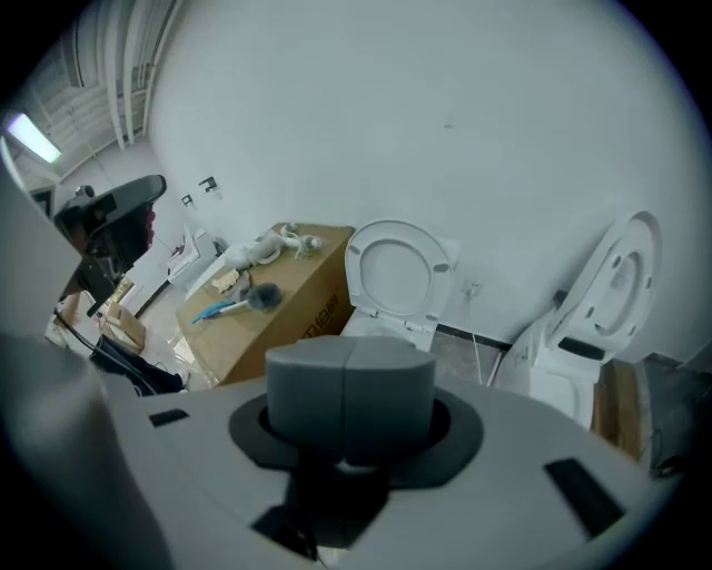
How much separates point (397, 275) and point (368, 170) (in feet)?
1.271

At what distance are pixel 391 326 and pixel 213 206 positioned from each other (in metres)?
1.920

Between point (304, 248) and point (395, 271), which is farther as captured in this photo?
point (304, 248)

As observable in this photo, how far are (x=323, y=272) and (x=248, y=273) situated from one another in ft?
1.153

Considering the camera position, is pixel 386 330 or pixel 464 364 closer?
pixel 386 330

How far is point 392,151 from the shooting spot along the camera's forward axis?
454 mm

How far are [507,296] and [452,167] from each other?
1.910ft

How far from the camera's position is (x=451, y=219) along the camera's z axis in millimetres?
521

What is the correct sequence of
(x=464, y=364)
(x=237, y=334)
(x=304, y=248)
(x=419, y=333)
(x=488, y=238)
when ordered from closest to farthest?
(x=237, y=334)
(x=488, y=238)
(x=419, y=333)
(x=304, y=248)
(x=464, y=364)

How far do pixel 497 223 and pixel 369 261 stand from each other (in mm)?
448

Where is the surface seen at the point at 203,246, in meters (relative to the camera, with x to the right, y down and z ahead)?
(-1.974, -0.459, 1.693)

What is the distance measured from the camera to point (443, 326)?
0.933 m

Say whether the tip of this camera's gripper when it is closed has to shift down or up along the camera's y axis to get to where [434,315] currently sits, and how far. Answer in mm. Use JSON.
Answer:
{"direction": "down", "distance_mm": 57}

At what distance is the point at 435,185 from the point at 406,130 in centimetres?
19.1

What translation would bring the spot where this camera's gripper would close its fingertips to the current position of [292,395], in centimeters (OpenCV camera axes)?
(-1.9, -0.8, -4.9)

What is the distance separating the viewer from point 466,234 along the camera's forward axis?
52.5 centimetres

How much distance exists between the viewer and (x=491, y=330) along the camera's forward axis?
0.751 metres

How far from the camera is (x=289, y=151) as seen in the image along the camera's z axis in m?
0.611

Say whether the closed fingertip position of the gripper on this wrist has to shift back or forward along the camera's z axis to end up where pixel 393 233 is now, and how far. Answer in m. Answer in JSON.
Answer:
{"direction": "forward", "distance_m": 0.323}

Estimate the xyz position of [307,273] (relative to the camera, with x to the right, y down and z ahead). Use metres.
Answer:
(-0.178, -0.033, 0.597)

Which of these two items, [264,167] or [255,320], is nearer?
[255,320]

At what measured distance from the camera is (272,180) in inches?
30.27

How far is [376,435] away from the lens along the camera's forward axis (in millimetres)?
55

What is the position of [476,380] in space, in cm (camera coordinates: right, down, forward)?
(68.6, 56.0, 75.9)

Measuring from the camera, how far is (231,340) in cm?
43.1

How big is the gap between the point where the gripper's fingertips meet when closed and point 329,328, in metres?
0.709

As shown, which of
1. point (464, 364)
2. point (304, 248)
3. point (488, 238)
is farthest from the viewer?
point (464, 364)
